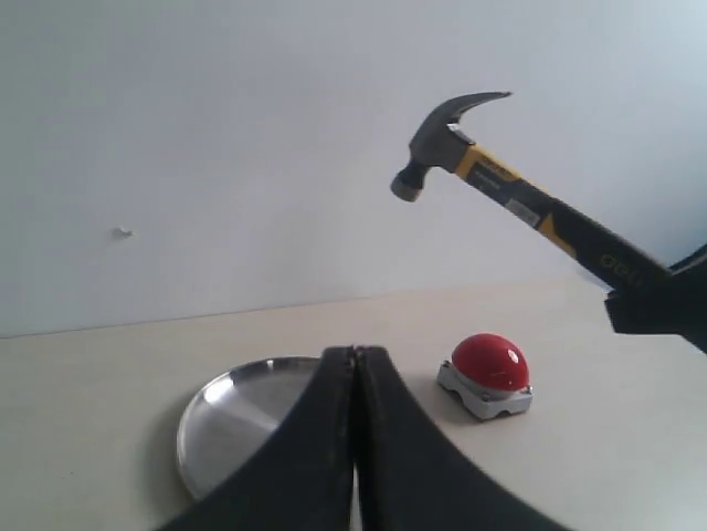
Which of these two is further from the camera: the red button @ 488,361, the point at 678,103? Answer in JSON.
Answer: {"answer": "point at 678,103"}
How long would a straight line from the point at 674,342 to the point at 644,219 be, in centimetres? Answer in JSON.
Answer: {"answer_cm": 34.7}
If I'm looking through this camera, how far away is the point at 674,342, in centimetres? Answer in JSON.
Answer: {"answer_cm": 89.6}
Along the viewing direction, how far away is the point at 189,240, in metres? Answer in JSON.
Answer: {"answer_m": 0.677}
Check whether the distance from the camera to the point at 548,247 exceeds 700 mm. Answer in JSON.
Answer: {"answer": true}
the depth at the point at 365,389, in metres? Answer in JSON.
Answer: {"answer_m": 0.096}
